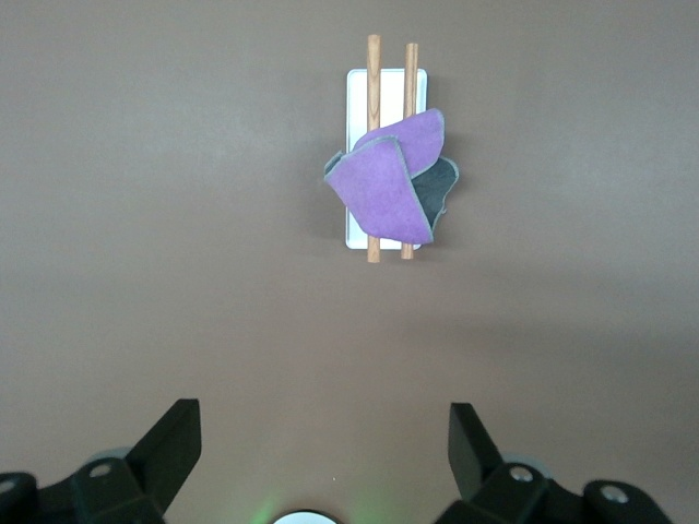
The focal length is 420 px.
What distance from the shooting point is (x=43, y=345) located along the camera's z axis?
66.1cm

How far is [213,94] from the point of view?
0.587 metres

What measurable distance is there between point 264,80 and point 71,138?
29.5cm

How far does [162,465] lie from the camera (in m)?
0.123

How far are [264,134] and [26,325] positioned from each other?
481 mm

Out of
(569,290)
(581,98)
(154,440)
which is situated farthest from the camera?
(569,290)

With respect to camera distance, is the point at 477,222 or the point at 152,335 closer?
the point at 477,222

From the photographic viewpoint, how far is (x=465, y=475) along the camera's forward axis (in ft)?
0.432

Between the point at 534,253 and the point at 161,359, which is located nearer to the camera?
the point at 534,253

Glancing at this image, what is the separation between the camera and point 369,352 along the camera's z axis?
2.084 feet

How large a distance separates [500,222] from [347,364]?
0.998ft

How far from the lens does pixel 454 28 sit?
0.557m

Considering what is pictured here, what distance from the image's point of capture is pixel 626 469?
2.111ft

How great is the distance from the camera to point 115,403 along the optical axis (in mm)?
671

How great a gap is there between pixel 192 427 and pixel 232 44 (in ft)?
1.867

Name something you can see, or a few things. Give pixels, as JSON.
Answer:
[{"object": "rack", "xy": [362, 93]}]

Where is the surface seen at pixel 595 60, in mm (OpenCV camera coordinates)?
(321, -272, 553)

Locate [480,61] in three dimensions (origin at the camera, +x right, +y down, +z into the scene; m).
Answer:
(0.170, -0.274, 0.562)
